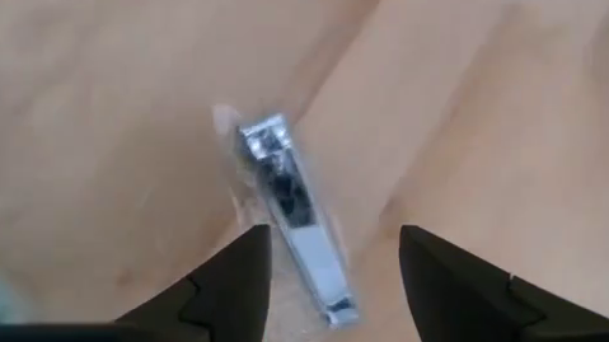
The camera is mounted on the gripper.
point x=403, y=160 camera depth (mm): 169
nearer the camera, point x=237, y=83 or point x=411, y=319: point x=237, y=83
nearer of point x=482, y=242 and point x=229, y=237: point x=229, y=237
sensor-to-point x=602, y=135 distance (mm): 209
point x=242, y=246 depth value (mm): 91
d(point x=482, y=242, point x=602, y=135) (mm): 90
